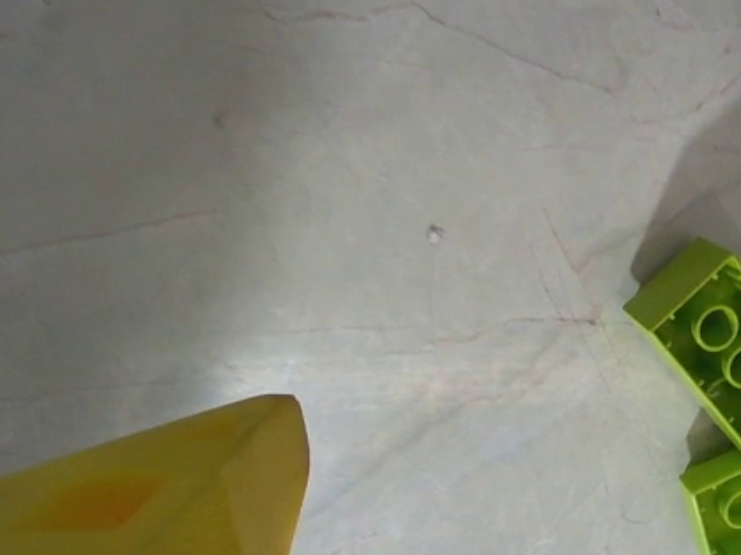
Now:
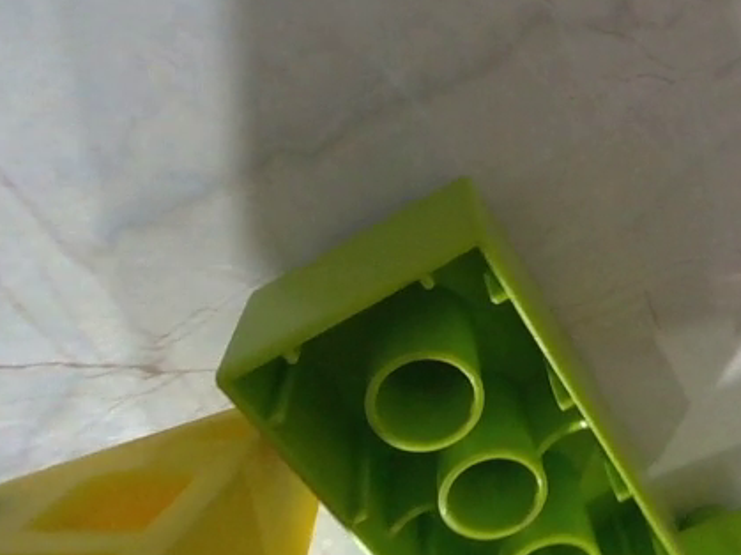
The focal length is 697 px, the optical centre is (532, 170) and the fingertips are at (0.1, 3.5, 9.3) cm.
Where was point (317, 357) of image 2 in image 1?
[675, 309]
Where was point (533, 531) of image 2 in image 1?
out of view
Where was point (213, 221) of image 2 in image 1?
[628, 251]
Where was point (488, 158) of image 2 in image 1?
[735, 221]
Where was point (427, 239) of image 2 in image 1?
[712, 257]
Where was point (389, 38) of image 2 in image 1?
[703, 171]
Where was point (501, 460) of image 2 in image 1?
out of view
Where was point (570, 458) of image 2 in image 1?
out of view
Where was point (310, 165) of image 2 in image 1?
[668, 223]
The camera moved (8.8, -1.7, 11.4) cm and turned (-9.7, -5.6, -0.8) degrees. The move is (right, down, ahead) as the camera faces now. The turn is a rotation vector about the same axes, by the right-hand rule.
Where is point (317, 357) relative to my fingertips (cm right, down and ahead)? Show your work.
Match in image 1: (675, 309)
Lens distortion: small
Without the rotation = (675, 309) rotated by (9.7, 5.6, 0.8) degrees = (743, 194)
Disparity in x = 743 - 317 = 426 px
Pixels from centre = 743 - 532 = 211 px
Depth = (focal length · move right - pixels from centre · move ahead) / disparity = (697 · 8.8 - 211 · 11.4) / 426 = (6133.6 - 2405.4) / 426 = 3728.2 / 426 = 8.8 cm
Right of the camera = (x - centre x) · depth / focal length = (317 - 532) · 8.8 / 697 = -2.7 cm
Down from the camera = (y - centre y) · depth / focal length = (357 - 170) · 8.8 / 697 = 2.4 cm
Offset = (right, down, depth) - fingertips = (-2.7, 2.4, 8.8) - (0.1, 3.5, 9.3) = (-2.8, -1.1, -0.5) cm
Is that point where the fingertips would close? maybe
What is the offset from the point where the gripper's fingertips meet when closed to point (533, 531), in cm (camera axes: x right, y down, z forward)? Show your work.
Match in image 1: out of view, so can't triangulate
Depth ≈ 8.9 cm
Right of the camera = (x - centre x) · depth / focal length = (533 - 532) · 8.9 / 697 = 0.0 cm
Down from the camera = (y - centre y) · depth / focal length = (531 - 170) · 8.9 / 697 = 4.6 cm
Offset = (right, down, depth) - fingertips = (0.0, 4.6, 8.9) - (0.1, 3.5, 9.3) = (-0.1, 1.1, -0.4) cm
Is that point where the fingertips would close? yes
